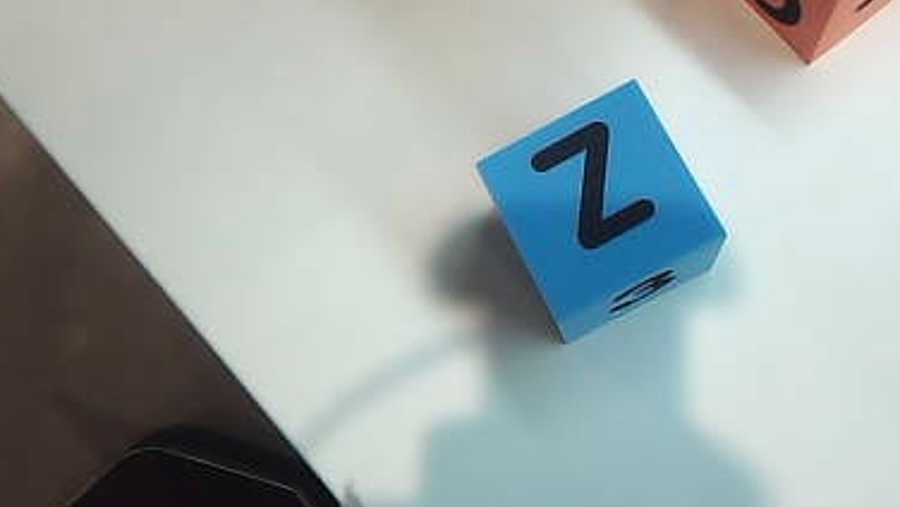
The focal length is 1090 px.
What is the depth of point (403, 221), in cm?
34.5
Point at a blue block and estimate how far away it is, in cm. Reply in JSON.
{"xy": [609, 218], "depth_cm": 28.7}
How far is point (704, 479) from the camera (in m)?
0.314
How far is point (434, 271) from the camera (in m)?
0.340
